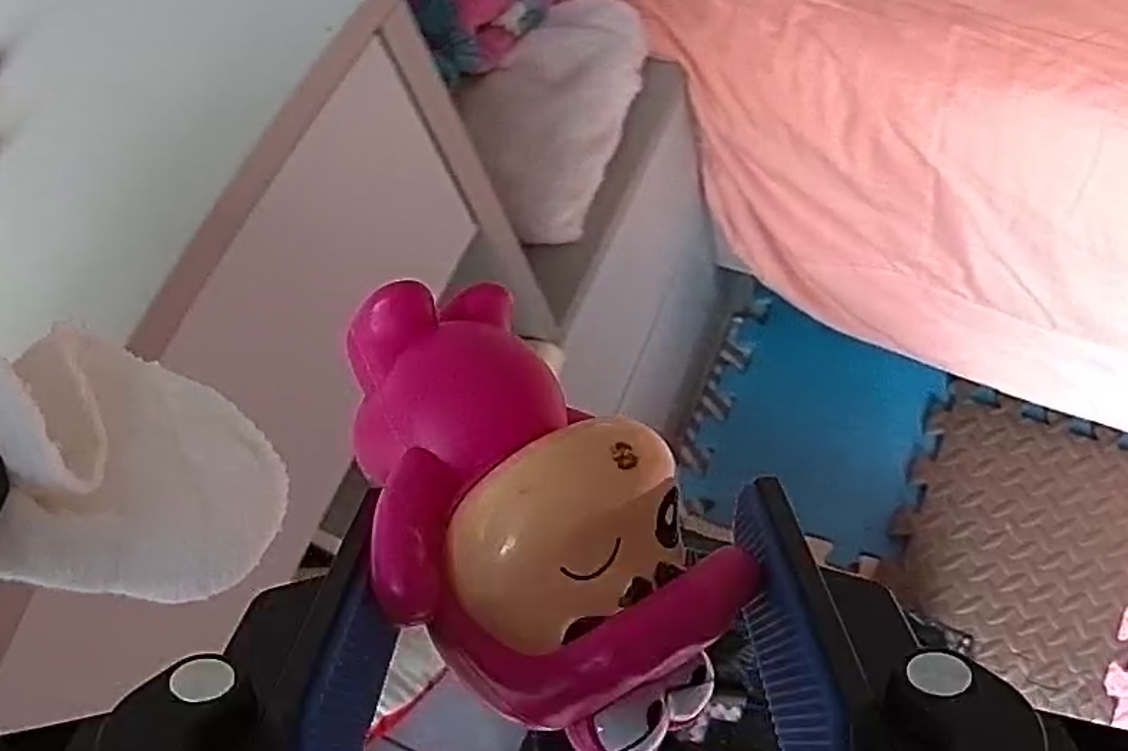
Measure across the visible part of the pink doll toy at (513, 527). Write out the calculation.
Physical span ~ 3.3 cm
Edge pixels: (422, 624), (617, 417)
Span in pixels = sqrt((617 - 422)**2 + (624 - 417)**2) = 284 px
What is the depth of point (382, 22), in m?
0.365
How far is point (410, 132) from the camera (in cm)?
41.2
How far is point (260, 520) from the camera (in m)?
0.173
